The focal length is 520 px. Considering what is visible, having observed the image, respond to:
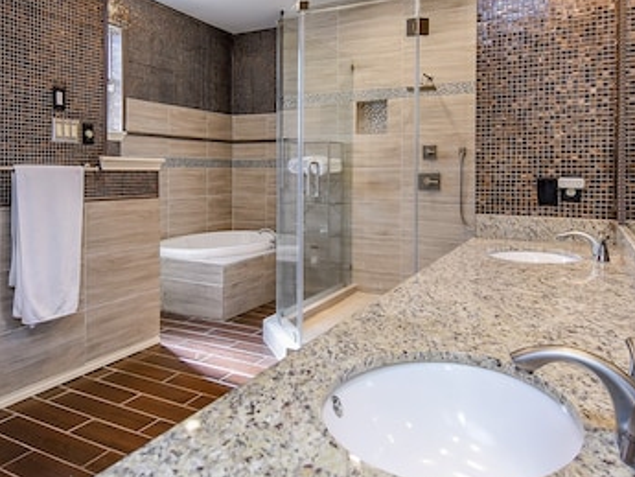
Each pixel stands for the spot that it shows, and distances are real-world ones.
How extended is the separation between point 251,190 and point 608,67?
3.77 meters

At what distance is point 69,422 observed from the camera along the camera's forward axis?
7.74 feet

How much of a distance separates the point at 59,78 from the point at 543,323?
245 centimetres

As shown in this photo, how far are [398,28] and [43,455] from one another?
11.7 ft

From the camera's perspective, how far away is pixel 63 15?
8.17 feet

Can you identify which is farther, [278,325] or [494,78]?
[278,325]

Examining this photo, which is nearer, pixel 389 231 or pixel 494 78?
pixel 494 78

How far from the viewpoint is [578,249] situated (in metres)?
2.27

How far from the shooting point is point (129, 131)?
4.24 m

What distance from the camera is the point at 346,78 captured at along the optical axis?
4095 millimetres

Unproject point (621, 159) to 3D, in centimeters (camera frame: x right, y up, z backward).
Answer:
(116, 32, -208)

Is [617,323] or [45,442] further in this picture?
[45,442]

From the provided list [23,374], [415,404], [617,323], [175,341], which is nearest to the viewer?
[415,404]

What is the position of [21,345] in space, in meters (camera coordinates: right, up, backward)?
(-1.45, -0.51, -2.51)

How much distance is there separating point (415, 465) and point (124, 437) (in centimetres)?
176

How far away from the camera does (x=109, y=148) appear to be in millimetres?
3227

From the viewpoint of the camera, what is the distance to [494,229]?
2.56 m

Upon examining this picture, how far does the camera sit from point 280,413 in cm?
74

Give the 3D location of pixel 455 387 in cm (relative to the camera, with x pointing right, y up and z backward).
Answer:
(23, -25, -96)

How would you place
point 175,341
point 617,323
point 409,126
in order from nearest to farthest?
point 617,323 → point 175,341 → point 409,126

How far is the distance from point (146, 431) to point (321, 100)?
101 inches

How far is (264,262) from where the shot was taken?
4.38 m

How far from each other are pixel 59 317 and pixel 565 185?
2.51 m
